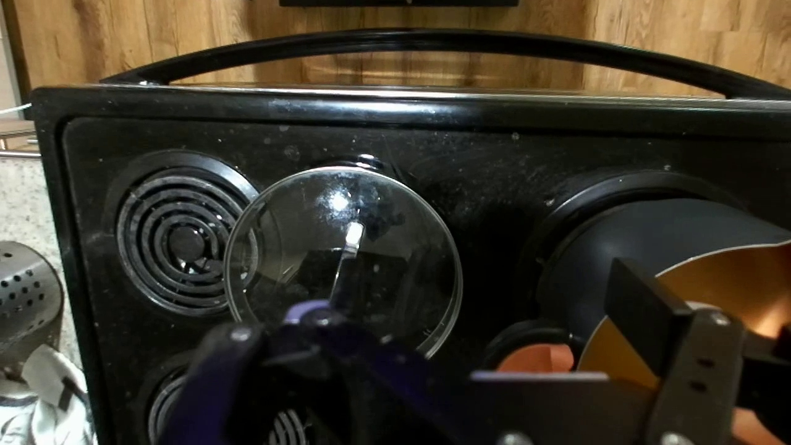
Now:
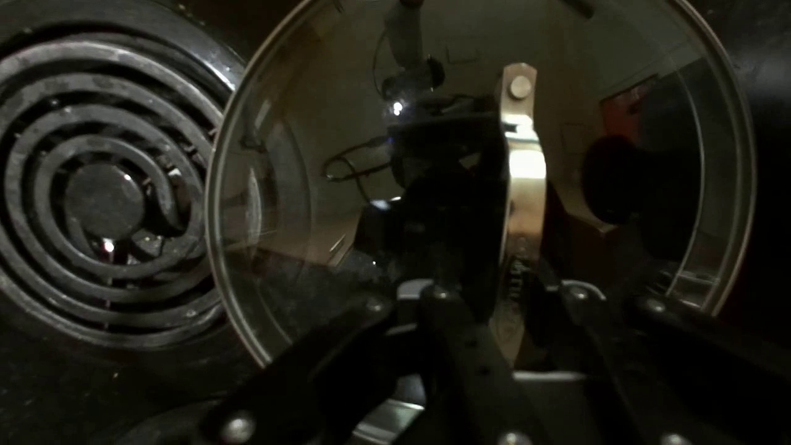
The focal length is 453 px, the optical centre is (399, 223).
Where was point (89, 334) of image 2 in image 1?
[164, 303]
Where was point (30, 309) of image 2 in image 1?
[139, 287]
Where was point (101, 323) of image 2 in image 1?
[171, 299]
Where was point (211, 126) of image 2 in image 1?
[240, 218]
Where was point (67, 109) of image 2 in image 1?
[178, 202]
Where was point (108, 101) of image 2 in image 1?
[197, 203]
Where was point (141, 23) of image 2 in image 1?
[217, 172]
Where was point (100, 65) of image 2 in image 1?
[198, 188]
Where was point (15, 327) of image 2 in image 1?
[129, 293]
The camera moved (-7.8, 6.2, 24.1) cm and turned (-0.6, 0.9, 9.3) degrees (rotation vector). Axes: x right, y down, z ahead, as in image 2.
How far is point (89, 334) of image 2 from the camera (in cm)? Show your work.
Match in image 1: (164, 303)
Lens distortion: small
With the camera's turn undone = (164, 303) rotated by (0.6, -0.9, -9.3) degrees = (171, 336)
Disparity in x = 171 - 89 = 82 px
Pixels from centre = 171 - 399 = -228 px
Depth = (focal length · move right - pixels from centre · move ahead) / disparity = (453 · (-7.8) - (-228) · 24.1) / 82 = (-3533.4 - (-5494.8)) / 82 = 1961.4 / 82 = 23.9 cm
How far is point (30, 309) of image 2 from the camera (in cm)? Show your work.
Match in image 1: (139, 287)
Lens distortion: small
With the camera's turn undone = (139, 287) rotated by (0.6, -0.9, -9.3) degrees = (144, 325)
Disparity in x = 144 - 30 = 114 px
Pixels from centre = 144 - 399 = -255 px
Depth = (focal length · move right - pixels from centre · move ahead) / disparity = (453 · (-7.8) - (-255) · 24.1) / 114 = (-3533.4 - (-6145.5)) / 114 = 2612.1 / 114 = 22.9 cm
